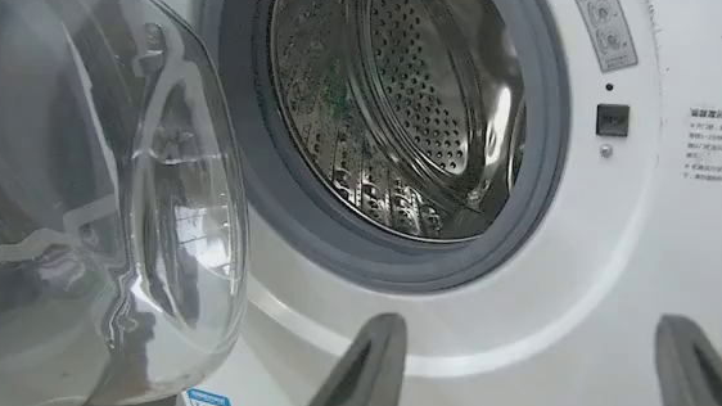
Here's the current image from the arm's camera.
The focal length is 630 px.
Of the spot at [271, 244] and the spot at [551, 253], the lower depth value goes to the spot at [551, 253].
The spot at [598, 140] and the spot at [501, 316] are 17.6cm apart.
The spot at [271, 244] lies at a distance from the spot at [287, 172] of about 7.3cm.
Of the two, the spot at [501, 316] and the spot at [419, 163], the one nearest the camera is the spot at [501, 316].
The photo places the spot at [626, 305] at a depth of 43.5cm.
